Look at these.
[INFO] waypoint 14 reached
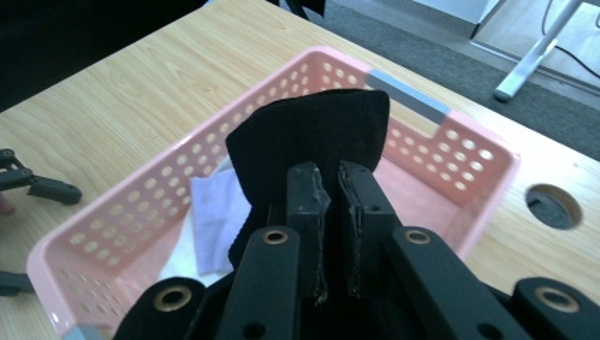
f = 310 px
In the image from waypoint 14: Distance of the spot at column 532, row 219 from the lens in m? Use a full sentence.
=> Relative to the camera, the spot at column 532, row 219 sits at a depth of 0.288 m.
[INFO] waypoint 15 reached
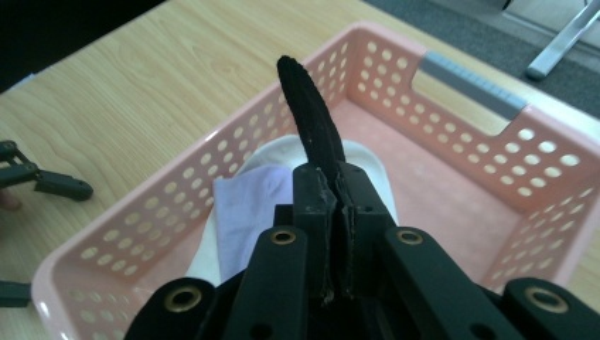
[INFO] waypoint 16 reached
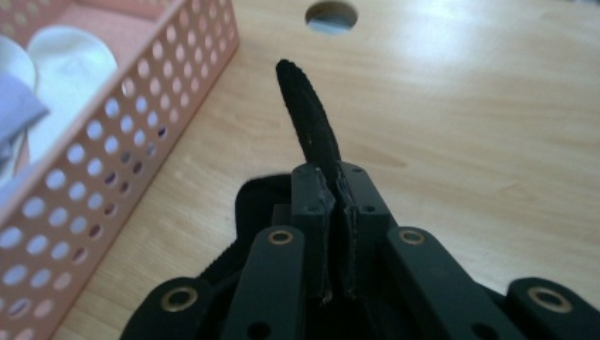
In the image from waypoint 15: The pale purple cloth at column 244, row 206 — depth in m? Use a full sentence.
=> The pale purple cloth at column 244, row 206 sits 0.239 m from the camera.
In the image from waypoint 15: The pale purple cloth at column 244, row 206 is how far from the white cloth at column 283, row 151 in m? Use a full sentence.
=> A straight line from the white cloth at column 283, row 151 to the pale purple cloth at column 244, row 206 would be 0.058 m long.
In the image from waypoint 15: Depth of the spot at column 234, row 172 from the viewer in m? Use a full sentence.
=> By my estimate, the spot at column 234, row 172 is 0.247 m from the camera.
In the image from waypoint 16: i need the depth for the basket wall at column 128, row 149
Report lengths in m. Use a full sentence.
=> Along the camera's viewing axis, the basket wall at column 128, row 149 is 0.187 m out.
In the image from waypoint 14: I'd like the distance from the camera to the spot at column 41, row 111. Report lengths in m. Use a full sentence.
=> Measured from the camera, the spot at column 41, row 111 is 0.375 m away.
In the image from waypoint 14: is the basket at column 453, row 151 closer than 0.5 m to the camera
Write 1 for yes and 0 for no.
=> 1
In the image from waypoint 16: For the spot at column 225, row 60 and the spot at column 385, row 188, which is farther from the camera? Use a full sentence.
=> Of the pair the spot at column 225, row 60 and the spot at column 385, row 188, the one farther out is the spot at column 225, row 60.
